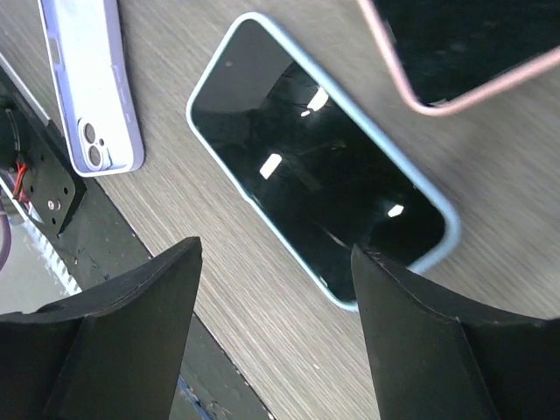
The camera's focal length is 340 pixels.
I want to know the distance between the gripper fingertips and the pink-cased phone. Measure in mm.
121 mm

